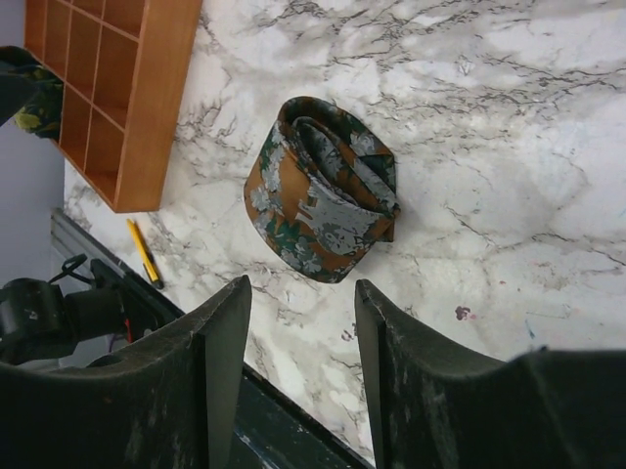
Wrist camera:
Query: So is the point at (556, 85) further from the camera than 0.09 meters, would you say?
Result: Yes.
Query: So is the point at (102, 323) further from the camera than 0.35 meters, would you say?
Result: Yes.
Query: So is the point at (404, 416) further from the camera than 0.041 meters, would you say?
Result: Yes.
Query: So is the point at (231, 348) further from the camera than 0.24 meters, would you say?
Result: No.
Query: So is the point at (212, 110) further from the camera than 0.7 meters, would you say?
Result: No.
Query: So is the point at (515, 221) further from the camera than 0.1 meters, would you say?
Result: Yes.
